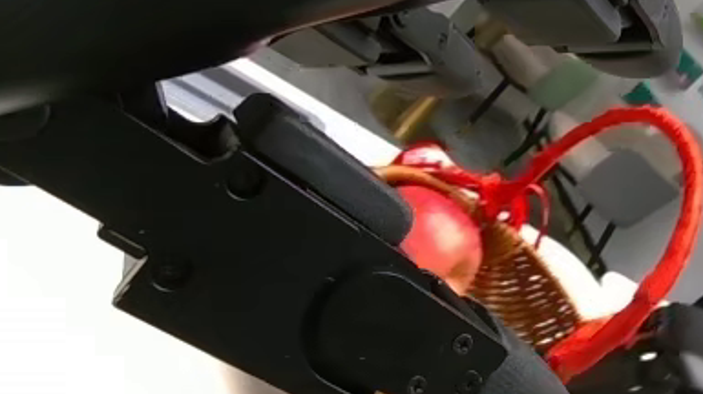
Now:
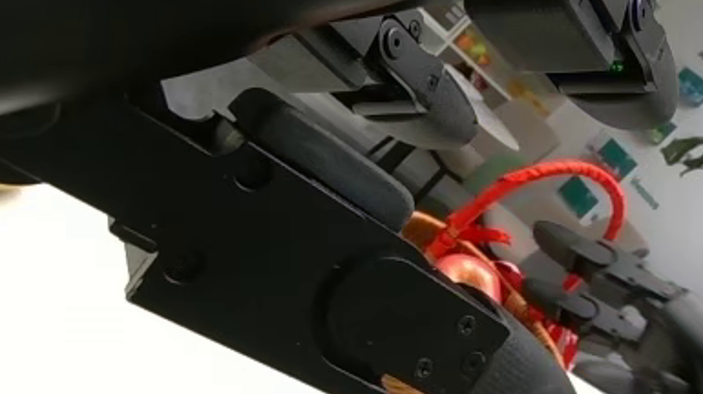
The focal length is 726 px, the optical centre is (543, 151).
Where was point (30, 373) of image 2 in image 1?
[97, 338]
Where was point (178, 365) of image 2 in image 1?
hidden
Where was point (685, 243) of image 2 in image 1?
out of view
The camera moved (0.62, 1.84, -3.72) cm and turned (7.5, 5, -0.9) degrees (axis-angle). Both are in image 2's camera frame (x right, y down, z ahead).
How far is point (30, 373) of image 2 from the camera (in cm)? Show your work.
Match in image 1: (97, 338)
Lens distortion: too large to triangulate
Depth ≈ 31.8 cm
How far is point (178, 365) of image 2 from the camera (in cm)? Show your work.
Match in image 1: hidden, so can't triangulate
Depth ≈ 39.3 cm
